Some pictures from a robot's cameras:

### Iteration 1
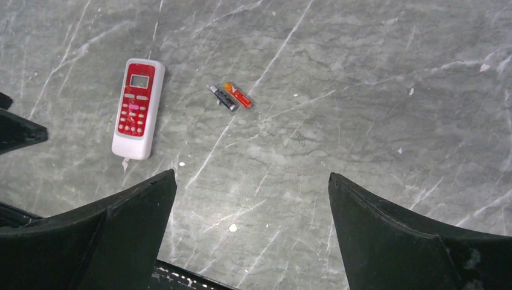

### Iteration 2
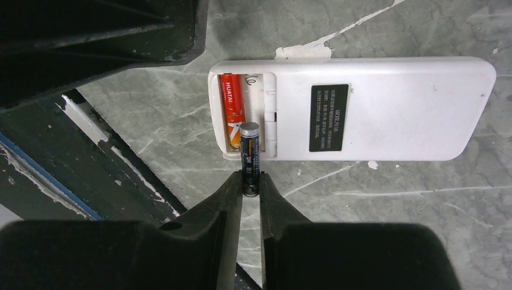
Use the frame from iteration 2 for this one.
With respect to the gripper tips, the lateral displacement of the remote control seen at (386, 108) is 7 centimeters to the right.

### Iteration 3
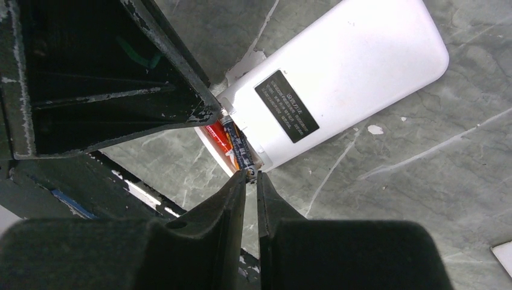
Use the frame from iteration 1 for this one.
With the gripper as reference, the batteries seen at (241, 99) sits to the left.
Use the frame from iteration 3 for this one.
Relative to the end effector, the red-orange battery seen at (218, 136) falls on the left.
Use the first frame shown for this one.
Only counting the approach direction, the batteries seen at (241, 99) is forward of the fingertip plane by 17 centimeters.
